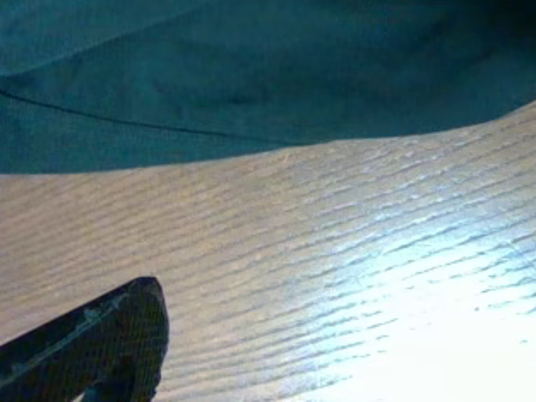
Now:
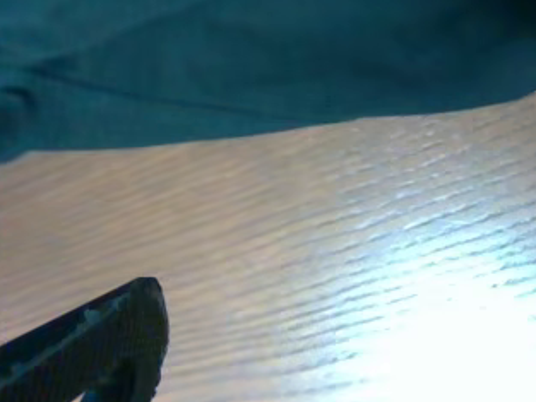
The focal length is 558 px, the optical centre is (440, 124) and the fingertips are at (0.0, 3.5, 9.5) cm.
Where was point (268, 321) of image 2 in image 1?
[244, 348]
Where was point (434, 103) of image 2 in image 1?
[412, 124]
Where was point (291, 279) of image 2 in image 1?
[267, 305]
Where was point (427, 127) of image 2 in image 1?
[405, 148]
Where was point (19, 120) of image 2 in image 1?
out of view
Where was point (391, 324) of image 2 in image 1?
[371, 349]
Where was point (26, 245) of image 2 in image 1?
out of view
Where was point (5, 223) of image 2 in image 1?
out of view
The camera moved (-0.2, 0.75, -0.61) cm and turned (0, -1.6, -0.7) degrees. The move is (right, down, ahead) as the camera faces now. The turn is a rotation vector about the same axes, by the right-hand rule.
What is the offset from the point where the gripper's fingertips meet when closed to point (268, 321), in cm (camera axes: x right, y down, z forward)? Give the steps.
Match in image 1: (244, 348)
Lens distortion: small
Corrected for the turn = (244, 348) rotated by (0, 1.6, 0.7) degrees = (259, 344)
Disparity in y = 344 − 321 = 23 px
Pixels from centre = 344 − 124 = 220 px
Depth = (focal length × move down − pixels from centre × move ahead) / disparity = (558 × 0.75 − 220 × (-0.61)) / 23 = (418.5 − (-134.2)) / 23 = 552.7 / 23 = 24.0 cm
Right of the camera = (x − centre x) × depth / focal length = (268 − 440) × 24.0 / 558 = -7.4 cm
Down from the camera = (y − centre y) × depth / focal length = (321 − 124) × 24.0 / 558 = 8.5 cm
Offset = (right, down, depth) − fingertips = (-7.4, 8.5, 24.0) − (0.0, 3.5, 9.5) = (-7.4, 5.0, 14.5) cm
Between the fingers? no
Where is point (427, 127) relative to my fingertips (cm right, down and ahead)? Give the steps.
Match in image 1: (405, 148)
Lens distortion: small
Corrected for the turn = (405, 148) rotated by (0, 1.6, 0.7) degrees = (420, 148)
Disparity in y = 148 − 127 = 21 px
Pixels from centre = 148 − 124 = 24 px
Depth = (focal length × move down − pixels from centre × move ahead) / disparity = (558 × 0.75 − 24 × (-0.61)) / 21 = (418.5 − (-14.64)) / 21 = 433.14 / 21 = 20.6 cm
Right of the camera = (x − centre x) × depth / focal length = (427 − 440) × 20.6 / 558 = -0.5 cm
Down from the camera = (y − centre y) × depth / focal length = (127 − 124) × 20.6 / 558 = 0.1 cm
Offset = (right, down, depth) − fingertips = (-0.5, 0.1, 20.6) − (0.0, 3.5, 9.5) = (-0.5, -3.4, 11.1) cm
Between the fingers? no
